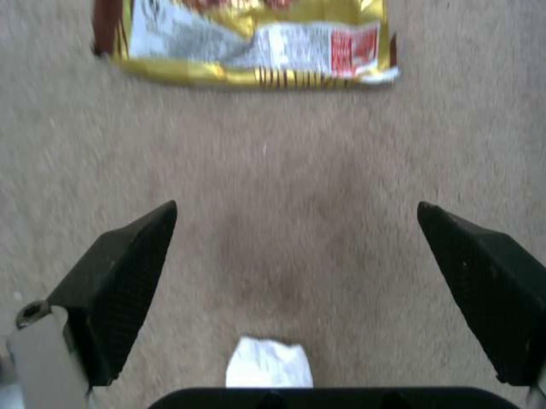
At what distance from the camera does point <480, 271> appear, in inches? 3.4 inches or so.
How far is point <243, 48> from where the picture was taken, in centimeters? Looks like 18.6 centimeters.
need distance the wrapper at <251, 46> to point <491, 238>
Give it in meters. roughly 0.158 meters
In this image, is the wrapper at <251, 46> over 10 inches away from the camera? no
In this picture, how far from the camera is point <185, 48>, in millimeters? It's 184 millimeters away.
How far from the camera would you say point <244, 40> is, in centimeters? It's 18.5 centimeters away.
